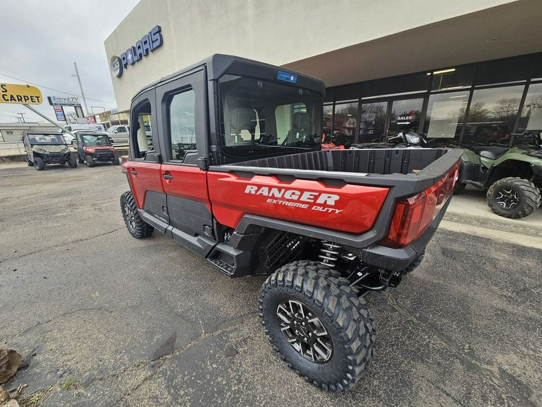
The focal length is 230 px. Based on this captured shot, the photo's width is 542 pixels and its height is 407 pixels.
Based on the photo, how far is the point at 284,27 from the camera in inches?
275

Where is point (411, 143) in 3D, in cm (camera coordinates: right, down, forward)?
(340, -146, 565)

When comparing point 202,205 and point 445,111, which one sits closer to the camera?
point 202,205

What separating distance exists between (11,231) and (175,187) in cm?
492

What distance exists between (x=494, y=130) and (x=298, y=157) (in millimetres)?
8169

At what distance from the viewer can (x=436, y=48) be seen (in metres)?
5.82

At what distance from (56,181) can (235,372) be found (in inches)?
519

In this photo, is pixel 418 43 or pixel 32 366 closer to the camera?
pixel 32 366

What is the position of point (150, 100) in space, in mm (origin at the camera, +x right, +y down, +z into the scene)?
(-1409, -1207, 2729)

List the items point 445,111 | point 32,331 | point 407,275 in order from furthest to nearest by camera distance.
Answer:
point 445,111, point 407,275, point 32,331

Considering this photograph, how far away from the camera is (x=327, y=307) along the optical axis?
1.47 metres

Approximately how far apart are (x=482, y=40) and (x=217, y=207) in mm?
7315

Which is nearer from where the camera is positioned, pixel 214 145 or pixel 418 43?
pixel 214 145

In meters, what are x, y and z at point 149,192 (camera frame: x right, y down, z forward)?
(-1.72, -0.16, 3.29)

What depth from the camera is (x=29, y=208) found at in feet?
21.2

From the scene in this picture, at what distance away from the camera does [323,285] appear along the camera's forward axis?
1.53 m

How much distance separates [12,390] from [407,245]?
114 inches

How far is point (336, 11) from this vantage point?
568 cm

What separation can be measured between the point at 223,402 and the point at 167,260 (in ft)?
7.60

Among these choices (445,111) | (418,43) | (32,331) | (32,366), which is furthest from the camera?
(445,111)

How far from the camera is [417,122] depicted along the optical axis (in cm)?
873

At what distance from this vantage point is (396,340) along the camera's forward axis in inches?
80.1

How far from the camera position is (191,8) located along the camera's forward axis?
10.5m
